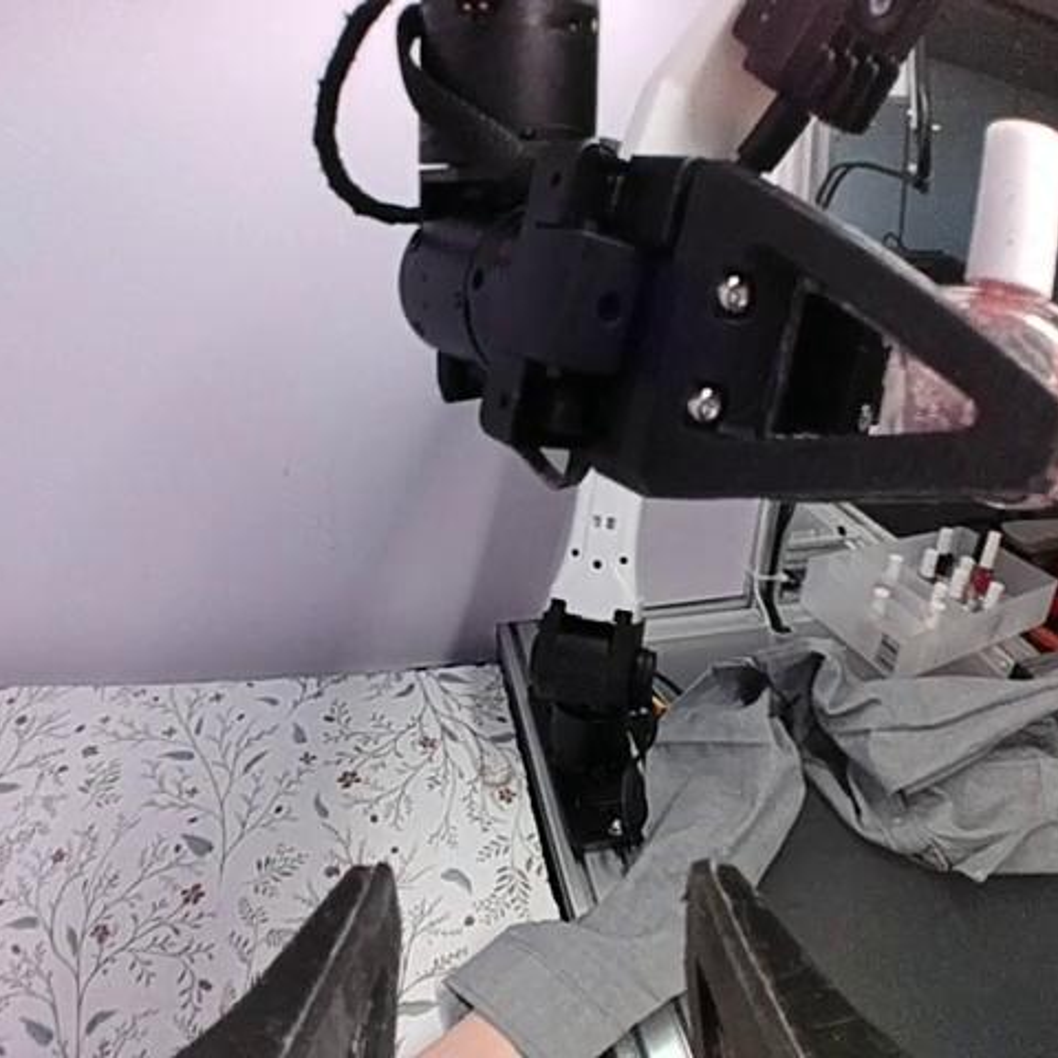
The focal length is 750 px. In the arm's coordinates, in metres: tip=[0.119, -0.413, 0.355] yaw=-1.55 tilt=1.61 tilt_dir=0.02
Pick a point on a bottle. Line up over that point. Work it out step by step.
Bottle: pixel (988, 331)
Going straight down, the gripper lands: below the image
Offset right in the image: about 0.074 m
Offset up in the image: about 0.046 m
Image right, in the arm's axes = (cos(yaw), sin(yaw)) = (cos(-1.55), sin(-1.55)) = (0.021, -1.000)
Image up, in the arm's axes = (-sin(yaw), cos(yaw)) = (1.000, 0.021)
Move = offset right * image right + offset up * image up = 0.074 * (0.021, -1.000) + 0.046 * (1.000, 0.021) = (0.048, -0.073) m
Target = tip + move = (0.119, -0.413) + (0.048, -0.073) = (0.167, -0.486) m
Length of the move = sqrt(0.048^2 + (-0.073)^2) = 0.087 m
Lined up before the move (within 0.02 m)? 0.087 >= 0.02, so no
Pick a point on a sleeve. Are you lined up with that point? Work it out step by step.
Sleeve: pixel (724, 838)
Going straight down, the gripper lands: below the image
Offset right in the image: about 0.125 m
Offset up in the image: about 0.278 m
Image right, in the arm's axes = (cos(yaw), sin(yaw)) = (cos(-1.55), sin(-1.55)) = (0.021, -1.000)
Image up, in the arm's axes = (-sin(yaw), cos(yaw)) = (1.000, 0.021)
Move = offset right * image right + offset up * image up = 0.125 * (0.021, -1.000) + 0.278 * (1.000, 0.021) = (0.281, -0.119) m
Target = tip + move = (0.119, -0.413) + (0.281, -0.119) = (0.400, -0.532) m
Length of the move = sqrt(0.281^2 + (-0.119)^2) = 0.305 m
Lined up (within 0.02 m)? 0.305 >= 0.02, so no
